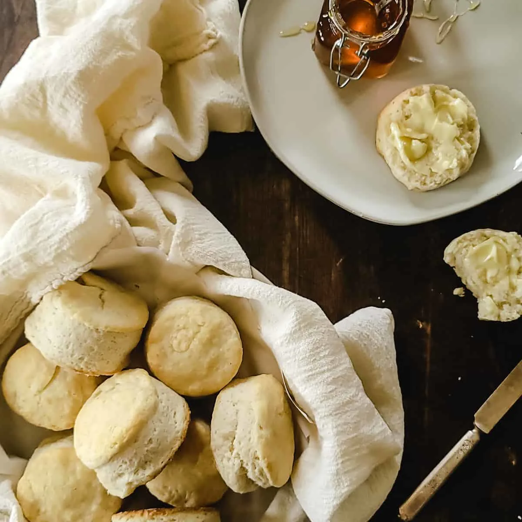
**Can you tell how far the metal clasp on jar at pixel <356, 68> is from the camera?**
around 51.3 centimetres

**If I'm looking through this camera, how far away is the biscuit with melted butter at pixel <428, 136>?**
around 51.3 centimetres

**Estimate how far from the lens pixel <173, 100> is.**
around 53.1 centimetres

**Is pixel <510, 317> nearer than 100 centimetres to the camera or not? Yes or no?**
yes

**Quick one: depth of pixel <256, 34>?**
around 52.3 centimetres

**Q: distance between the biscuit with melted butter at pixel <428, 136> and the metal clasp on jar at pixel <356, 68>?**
around 5.8 centimetres

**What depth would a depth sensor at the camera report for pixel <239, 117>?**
around 52.7 centimetres

